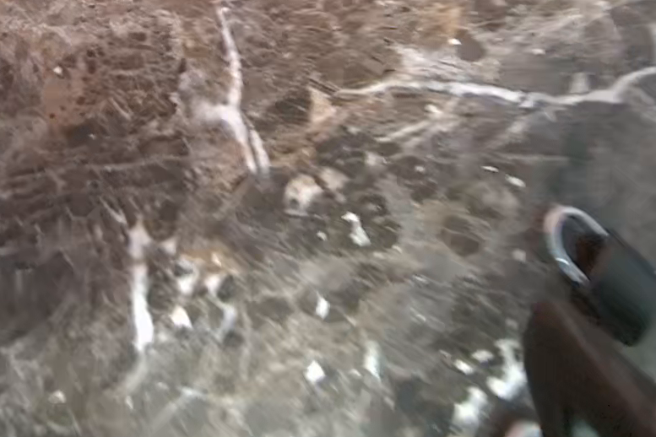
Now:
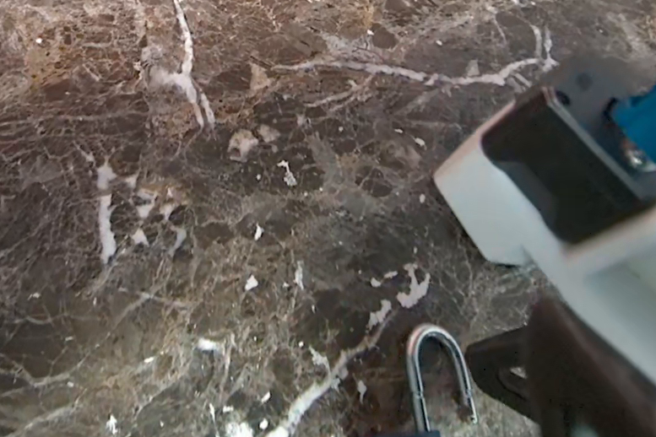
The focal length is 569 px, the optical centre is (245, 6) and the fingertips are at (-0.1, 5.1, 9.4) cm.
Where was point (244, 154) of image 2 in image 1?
[304, 207]
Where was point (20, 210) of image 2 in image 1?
[39, 288]
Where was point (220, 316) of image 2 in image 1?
[278, 416]
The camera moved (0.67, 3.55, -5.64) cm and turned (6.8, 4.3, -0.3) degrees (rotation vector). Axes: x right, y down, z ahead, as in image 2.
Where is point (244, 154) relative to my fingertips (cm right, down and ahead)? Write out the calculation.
Same point in image 1: (304, 207)
Lens distortion: small
Without the rotation = (304, 207) rotated by (-6.8, -4.3, 0.3) degrees = (262, 286)
Parallax in y = 286 - 154 = 132 px
Pixels from centre = 286 - 6 = 280 px
Depth = (focal length × move down - pixels from centre × move ahead) / parallax = (569 × 3.55 - 280 × (-5.64)) / 132 = (2019.95 - (-1579.2)) / 132 = 3599.15 / 132 = 27.3 cm
Right of the camera ≈ 0.0 cm
Down from the camera ≈ 6.6 cm
From the fingertips = (right, down, depth) - fingertips = (0.0, 6.6, 27.3) - (-0.1, 5.1, 9.4) = (0.1, 1.5, 17.9) cm
Would closing now pinch that exact spot? no
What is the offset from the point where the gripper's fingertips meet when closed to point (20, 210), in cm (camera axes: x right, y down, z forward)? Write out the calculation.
Same point in image 1: (39, 288)
Lens distortion: small
Without the rotation = (39, 288) rotated by (-6.8, -4.3, 0.3) degrees = (-30, 388)
Parallax in y = 388 - 210 = 178 px
Pixels from centre = 388 - 6 = 382 px
Depth = (focal length × move down - pixels from centre × move ahead) / parallax = (569 × 3.55 - 382 × (-5.64)) / 178 = (2019.95 - (-2154.48)) / 178 = 4174.43 / 178 = 23.5 cm
Right of the camera ≈ -9.2 cm
Down from the camera ≈ 7.8 cm
From the fingertips = (right, down, depth) - fingertips = (-9.2, 7.8, 23.5) - (-0.1, 5.1, 9.4) = (-9.1, 2.7, 14.1) cm
Would closing now pinch that exact spot? no
